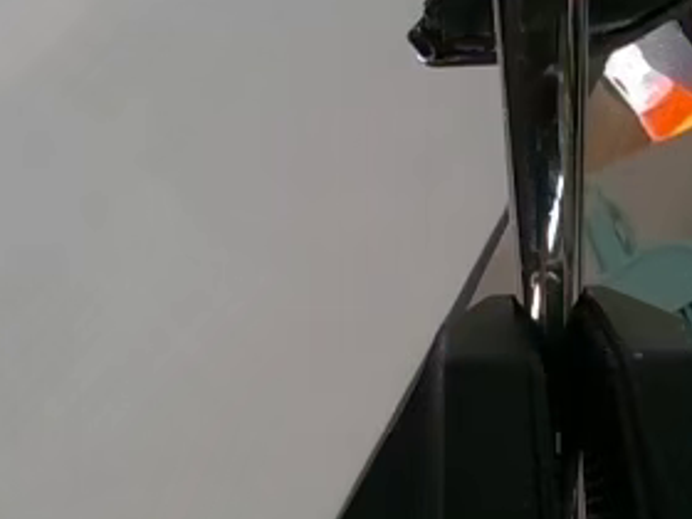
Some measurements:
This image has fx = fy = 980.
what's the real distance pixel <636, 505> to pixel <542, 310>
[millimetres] 29 millimetres.
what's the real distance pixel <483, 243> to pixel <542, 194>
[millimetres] 809 millimetres.
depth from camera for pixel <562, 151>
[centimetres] 8.9 centimetres.
